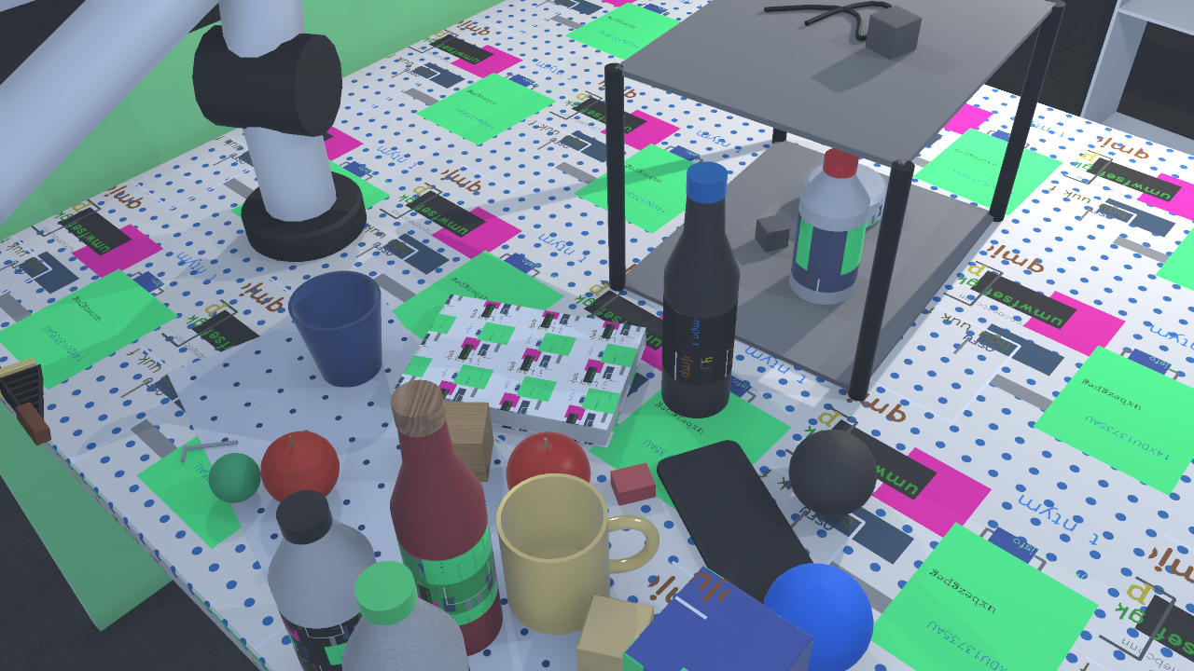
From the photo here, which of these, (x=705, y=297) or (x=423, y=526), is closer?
(x=423, y=526)

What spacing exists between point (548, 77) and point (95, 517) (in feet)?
2.71

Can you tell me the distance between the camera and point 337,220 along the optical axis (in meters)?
1.07

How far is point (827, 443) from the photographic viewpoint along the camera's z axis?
2.607ft

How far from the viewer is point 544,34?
1441mm

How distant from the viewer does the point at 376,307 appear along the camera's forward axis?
2.962 ft

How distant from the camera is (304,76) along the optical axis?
96.8cm

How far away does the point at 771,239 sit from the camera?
3.466 feet

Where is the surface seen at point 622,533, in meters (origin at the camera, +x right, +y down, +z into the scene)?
(0.020, 0.154, 0.819)

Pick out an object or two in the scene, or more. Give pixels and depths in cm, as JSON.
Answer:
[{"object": "ball", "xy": [832, 472], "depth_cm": 78.3}, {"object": "mug", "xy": [561, 531], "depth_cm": 79.3}]

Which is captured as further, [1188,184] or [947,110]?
[1188,184]

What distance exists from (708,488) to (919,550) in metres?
0.17

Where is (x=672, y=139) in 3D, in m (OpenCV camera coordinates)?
(0.088, -0.230, 1.237)

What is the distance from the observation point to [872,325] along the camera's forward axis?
85.7 centimetres

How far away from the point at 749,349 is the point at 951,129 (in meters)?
0.46

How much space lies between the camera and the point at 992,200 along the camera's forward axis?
1.09m

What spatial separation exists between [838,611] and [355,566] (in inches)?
12.10

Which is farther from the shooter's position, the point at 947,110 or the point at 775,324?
the point at 775,324
